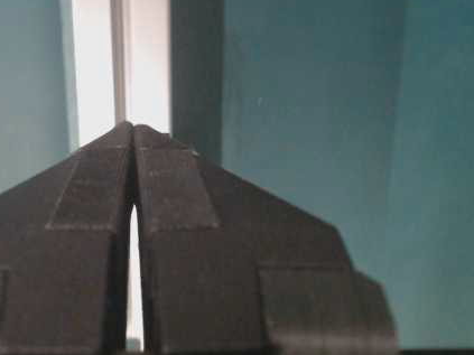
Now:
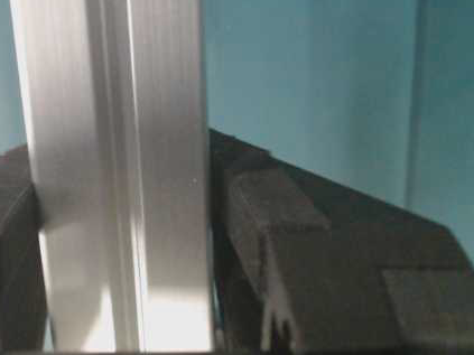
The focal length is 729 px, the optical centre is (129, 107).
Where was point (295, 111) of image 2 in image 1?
[363, 230]
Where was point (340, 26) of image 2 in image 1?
[449, 104]
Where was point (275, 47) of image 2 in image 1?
[339, 132]
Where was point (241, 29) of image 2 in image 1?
[287, 102]
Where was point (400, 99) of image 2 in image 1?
out of view
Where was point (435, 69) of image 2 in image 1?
out of view
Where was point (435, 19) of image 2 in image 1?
out of view
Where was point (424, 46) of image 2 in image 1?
out of view
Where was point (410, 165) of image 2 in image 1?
out of view
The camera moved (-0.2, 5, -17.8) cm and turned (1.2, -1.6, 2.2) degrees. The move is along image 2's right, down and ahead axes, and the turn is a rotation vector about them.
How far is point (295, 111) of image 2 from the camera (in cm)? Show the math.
Same point in image 1: (363, 230)
Lens distortion: small
Without the rotation = (363, 230) rotated by (-1.2, 1.6, -2.2) degrees = (391, 237)
Disparity in y = 237 - 111 = 126 px
Pixels from centre = 237 - 107 = 130 px
Depth = (focal length * move down - pixels from centre * move ahead) / disparity = (729 * 5 - 130 * (-17.8)) / 126 = (3645 - (-2314)) / 126 = 5959 / 126 = 47.3 cm
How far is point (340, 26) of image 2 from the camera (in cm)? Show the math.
Same point in image 1: (449, 104)
Lens distortion: small
Without the rotation = (449, 104) rotated by (-1.2, 1.6, -2.2) degrees = (474, 106)
Disparity in x = 474 - 340 = 134 px
Pixels from centre = 474 - 129 = 345 px
Depth = (focal length * move right - pixels from centre * move ahead) / disparity = (729 * (-0.2) - 345 * (-17.8)) / 134 = (-145.8 - (-6141)) / 134 = 5995.2 / 134 = 44.7 cm
